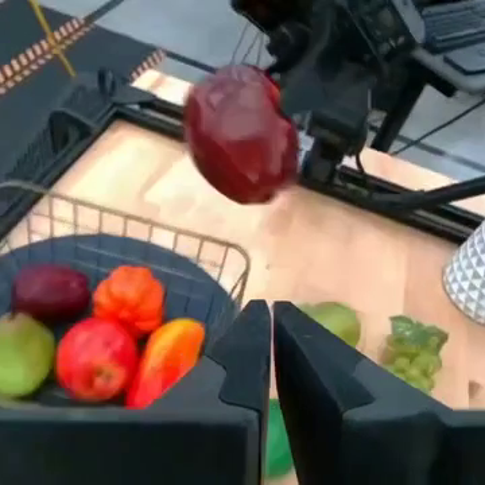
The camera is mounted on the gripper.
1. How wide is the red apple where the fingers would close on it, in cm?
7.7
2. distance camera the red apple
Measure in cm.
41.0
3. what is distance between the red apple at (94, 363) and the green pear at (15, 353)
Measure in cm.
7.4
